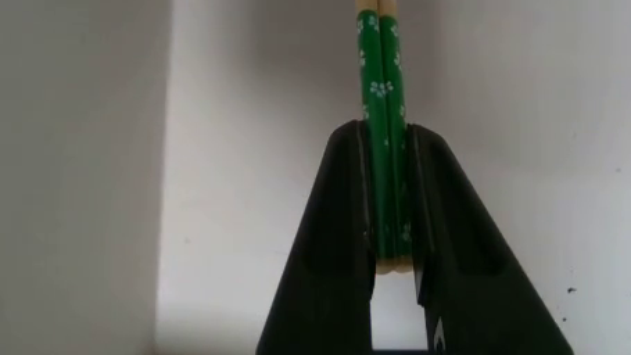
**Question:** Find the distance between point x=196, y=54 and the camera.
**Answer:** 8.9 inches

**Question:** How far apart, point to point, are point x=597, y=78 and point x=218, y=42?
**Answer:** 7.2 inches

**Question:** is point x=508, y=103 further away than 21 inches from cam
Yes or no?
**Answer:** no

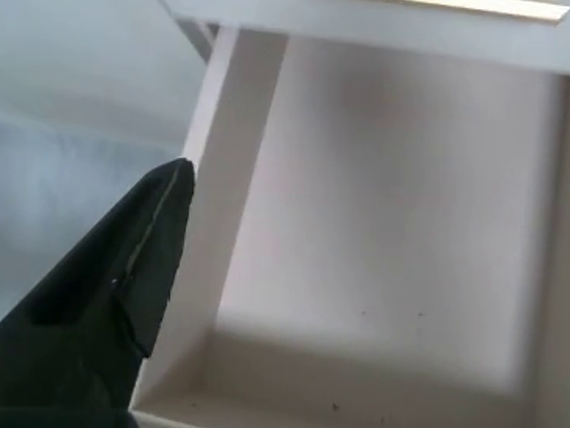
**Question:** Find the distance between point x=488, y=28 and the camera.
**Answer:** 12.7 inches

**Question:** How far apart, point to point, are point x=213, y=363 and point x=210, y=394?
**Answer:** 1.3 inches

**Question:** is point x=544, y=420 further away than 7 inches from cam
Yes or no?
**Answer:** yes

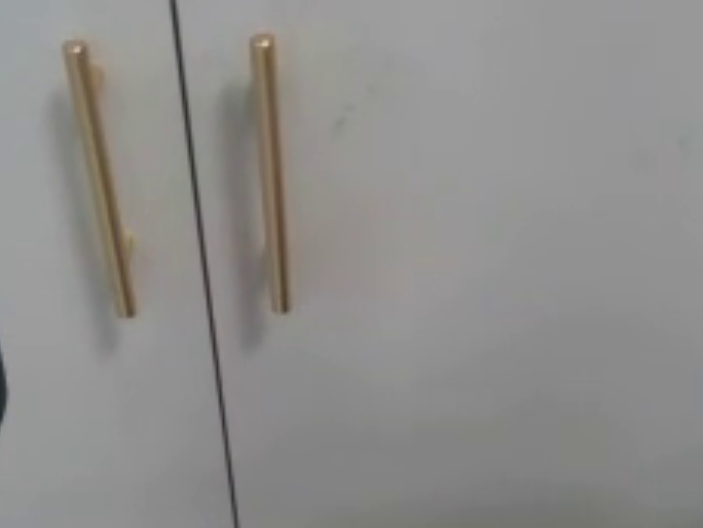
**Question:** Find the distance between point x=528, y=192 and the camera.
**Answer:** 20.3 inches

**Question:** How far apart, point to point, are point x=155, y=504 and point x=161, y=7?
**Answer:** 12.7 inches

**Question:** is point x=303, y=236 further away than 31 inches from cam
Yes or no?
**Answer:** no

